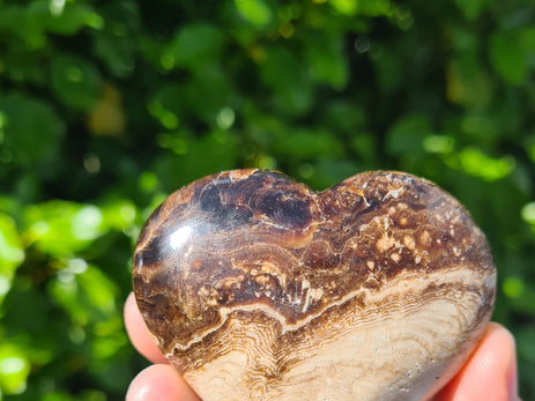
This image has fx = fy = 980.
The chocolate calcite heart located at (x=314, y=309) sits 21.2 cm from the camera.
